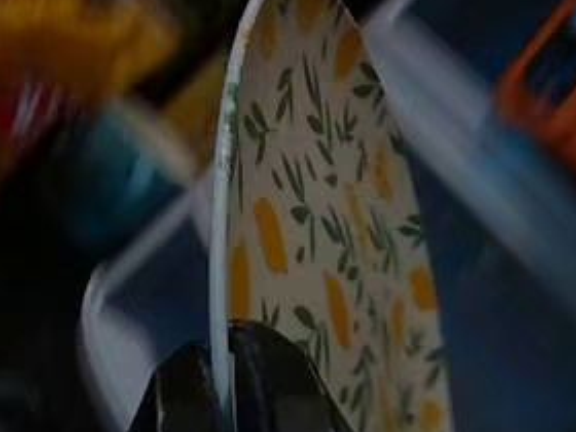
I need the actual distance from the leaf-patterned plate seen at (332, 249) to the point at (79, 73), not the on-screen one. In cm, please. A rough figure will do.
22 centimetres.
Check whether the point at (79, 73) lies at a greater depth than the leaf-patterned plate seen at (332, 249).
Yes.
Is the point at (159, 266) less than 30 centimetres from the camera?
No.
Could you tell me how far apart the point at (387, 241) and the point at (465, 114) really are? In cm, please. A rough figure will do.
18 centimetres.
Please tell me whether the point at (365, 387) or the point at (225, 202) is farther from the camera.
The point at (365, 387).
